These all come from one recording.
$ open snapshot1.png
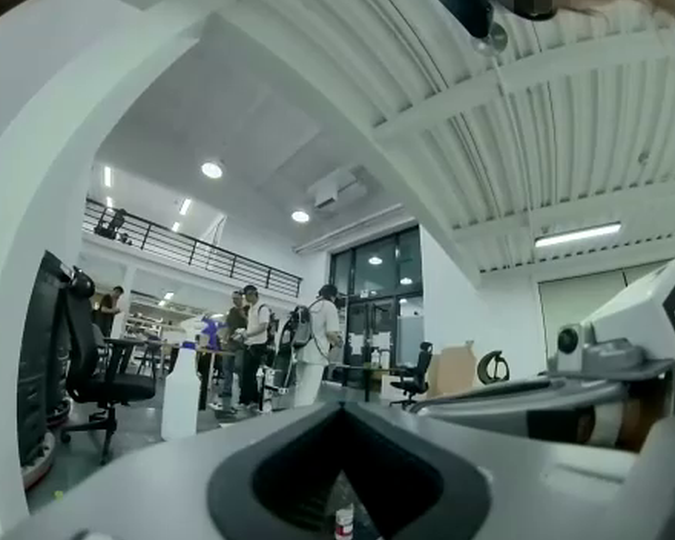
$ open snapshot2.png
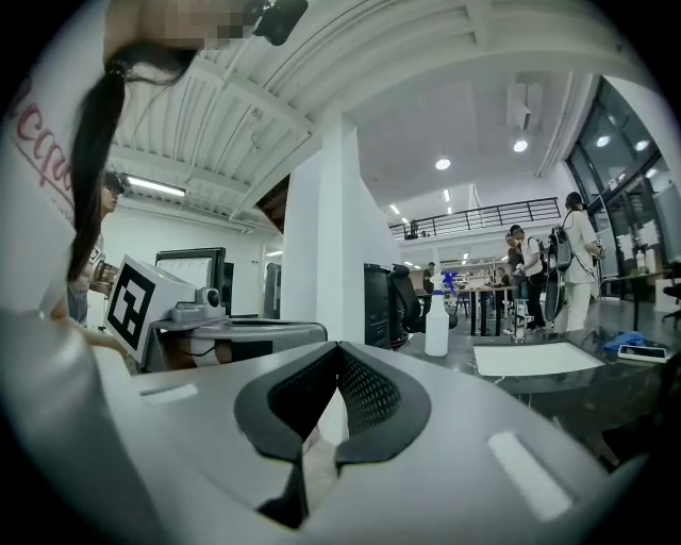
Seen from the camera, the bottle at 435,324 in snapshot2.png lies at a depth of 0.47 meters.
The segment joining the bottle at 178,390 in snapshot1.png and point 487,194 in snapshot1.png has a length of 2.90 meters.
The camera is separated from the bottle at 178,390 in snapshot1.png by 0.40 meters.
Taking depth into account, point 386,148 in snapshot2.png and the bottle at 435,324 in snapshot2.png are 5.76 meters apart.
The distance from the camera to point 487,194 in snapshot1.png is 2.23 meters.
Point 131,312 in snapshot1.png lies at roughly 4.55 meters from the camera.
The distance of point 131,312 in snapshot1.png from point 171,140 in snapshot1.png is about 4.25 meters.
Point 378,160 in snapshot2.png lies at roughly 4.91 meters from the camera.
